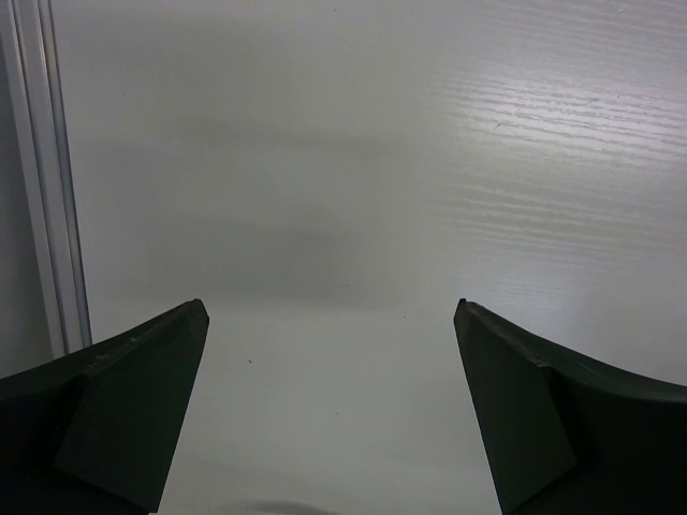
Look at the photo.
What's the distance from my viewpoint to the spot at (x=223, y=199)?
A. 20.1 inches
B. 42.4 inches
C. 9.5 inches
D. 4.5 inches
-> C
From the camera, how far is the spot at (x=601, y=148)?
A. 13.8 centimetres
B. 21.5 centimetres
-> B
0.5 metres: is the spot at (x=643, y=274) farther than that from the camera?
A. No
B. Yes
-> A
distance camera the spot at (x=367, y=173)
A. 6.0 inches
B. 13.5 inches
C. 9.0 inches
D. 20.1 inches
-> C
